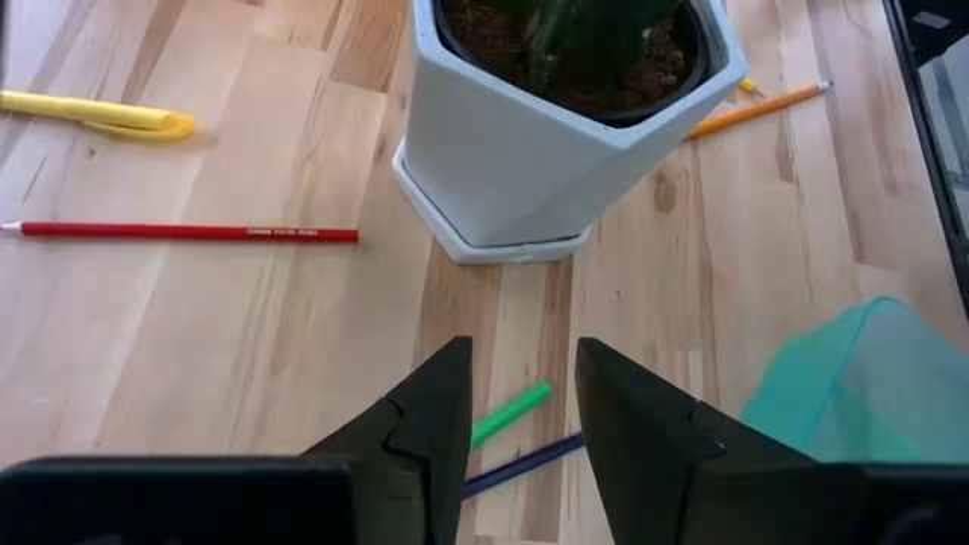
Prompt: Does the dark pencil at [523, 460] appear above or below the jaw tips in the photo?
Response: below

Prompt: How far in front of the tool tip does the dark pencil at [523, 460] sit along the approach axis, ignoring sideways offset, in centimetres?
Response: 11.1

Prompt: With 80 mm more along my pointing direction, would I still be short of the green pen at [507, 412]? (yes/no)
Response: yes

